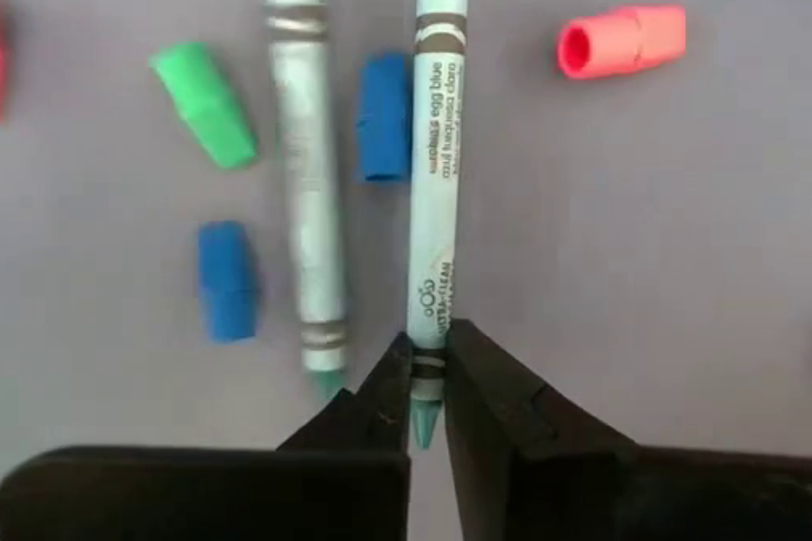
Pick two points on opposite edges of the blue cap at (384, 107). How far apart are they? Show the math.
Real size ≈ 2.4 cm
Endpoints: (384, 53), (384, 181)
Size in the image = 181 - 53 = 128 px
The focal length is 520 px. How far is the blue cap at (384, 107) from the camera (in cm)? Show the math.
Distance = focal length * real size / size in the image = 520 * 2.4 / 128 = 9.8 cm
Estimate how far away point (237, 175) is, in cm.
10.7
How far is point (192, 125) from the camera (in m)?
0.097
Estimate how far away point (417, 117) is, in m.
0.089
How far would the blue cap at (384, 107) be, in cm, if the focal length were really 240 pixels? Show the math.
Distance = focal length * real size / size in the image = 240 * 2.4 / 128 = 4.5 cm
